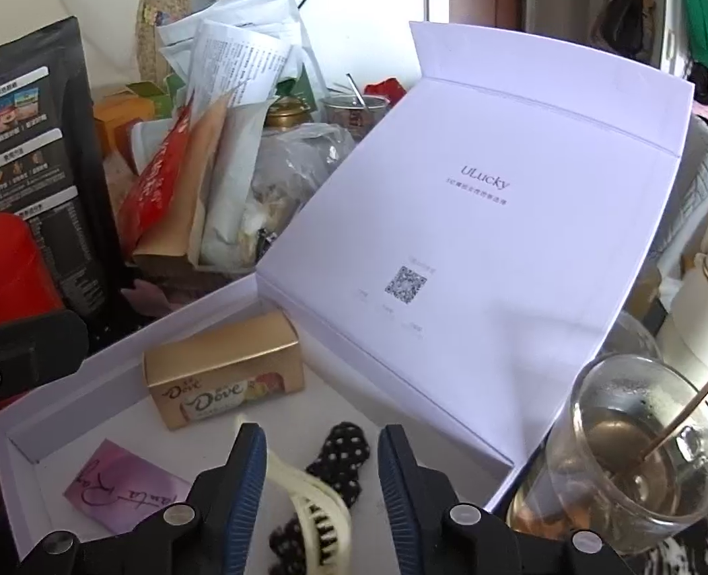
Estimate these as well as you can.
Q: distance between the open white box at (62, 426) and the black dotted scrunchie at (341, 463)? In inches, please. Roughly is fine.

8

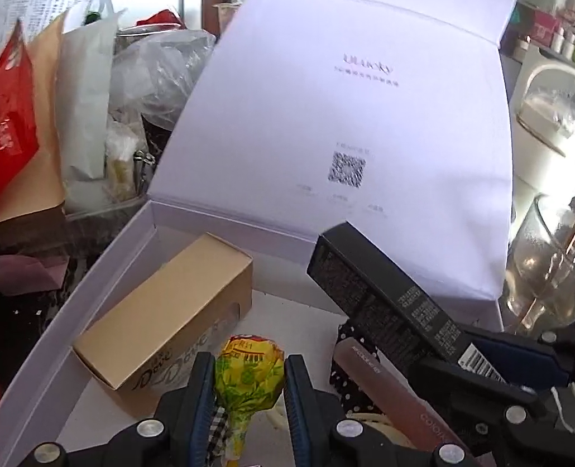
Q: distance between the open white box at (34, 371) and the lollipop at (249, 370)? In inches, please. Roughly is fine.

4

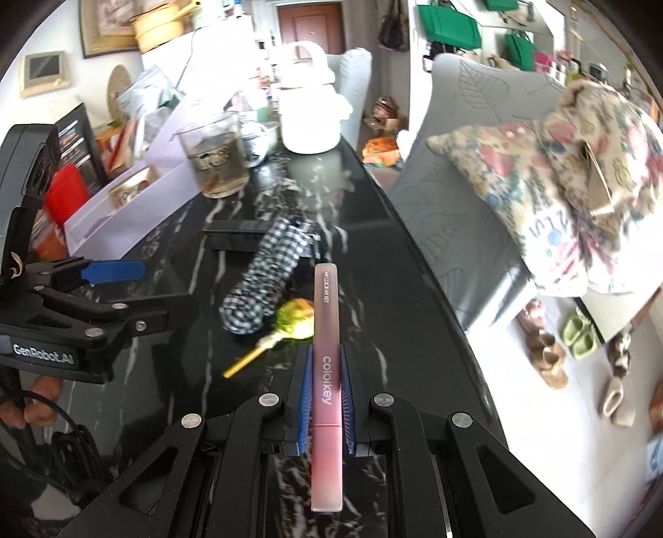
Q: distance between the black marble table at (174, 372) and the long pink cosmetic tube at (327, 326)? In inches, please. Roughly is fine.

5

